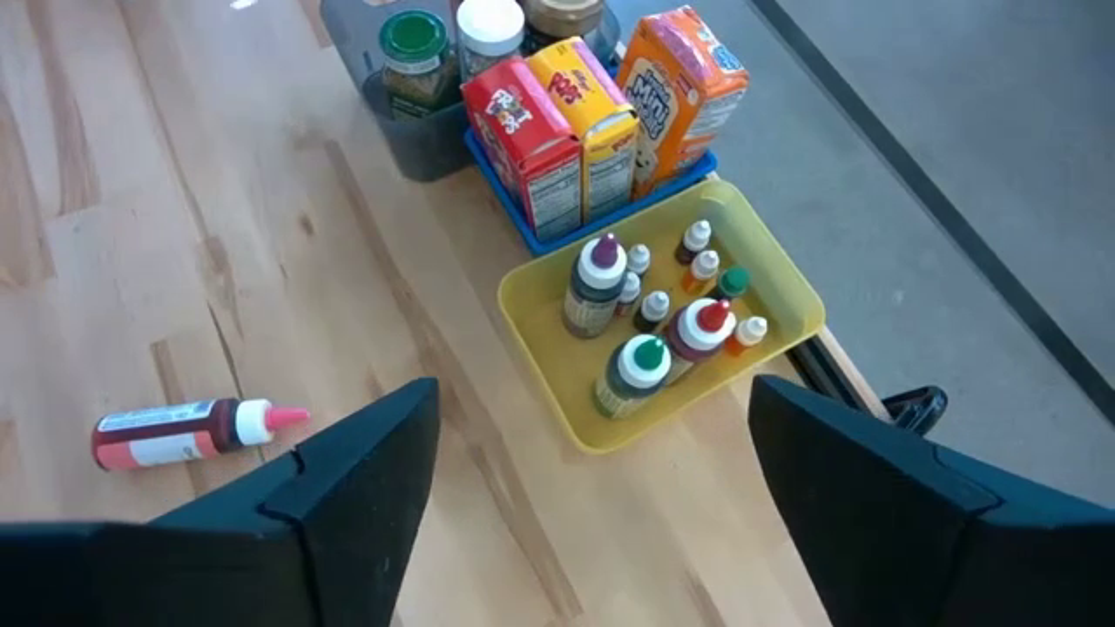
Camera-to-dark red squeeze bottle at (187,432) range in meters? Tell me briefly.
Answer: Close to 0.340 m.
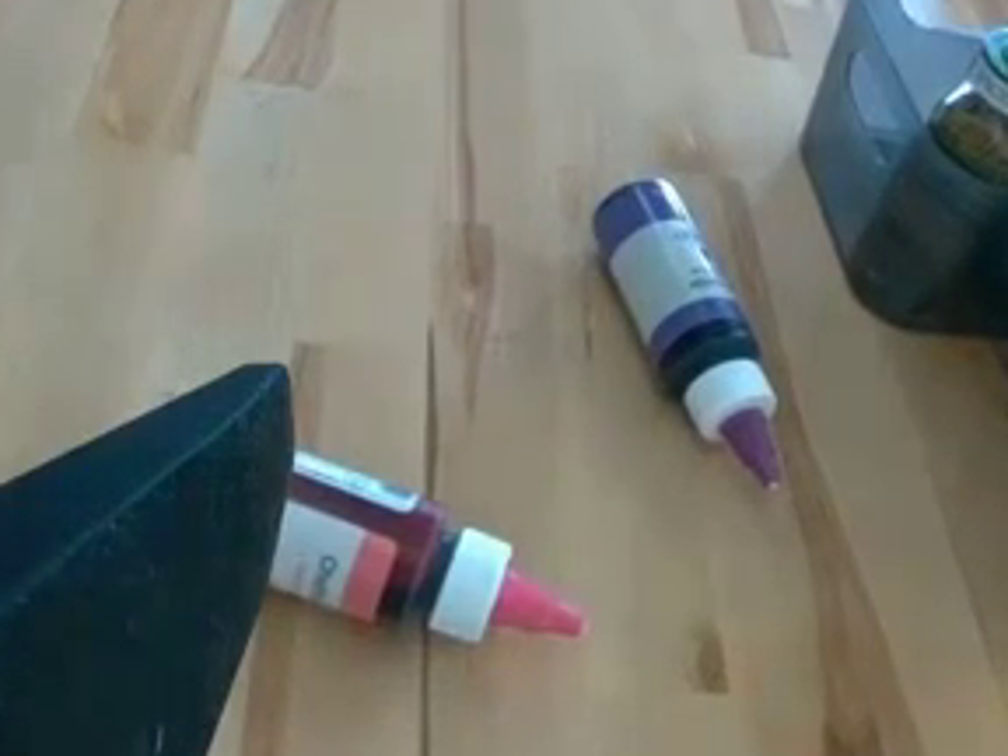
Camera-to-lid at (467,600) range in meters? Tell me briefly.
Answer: Close to 0.294 m.
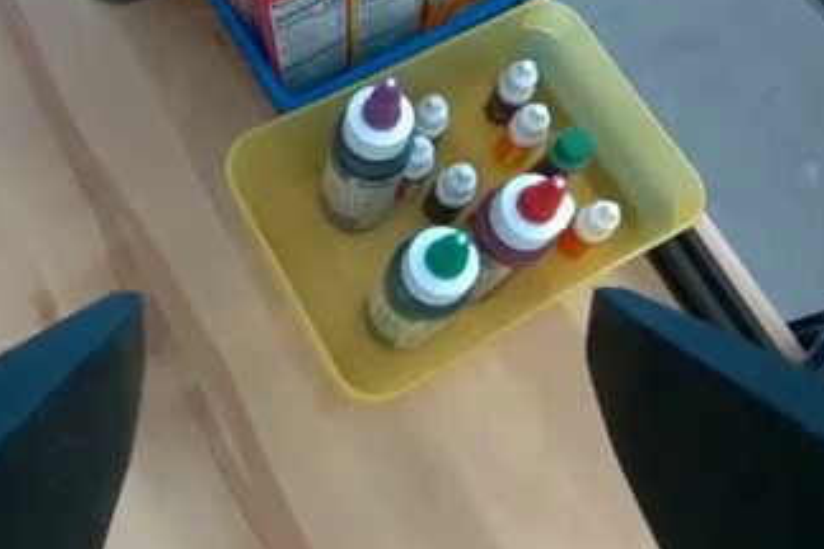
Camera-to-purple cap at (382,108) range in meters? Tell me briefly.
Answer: Close to 0.320 m.
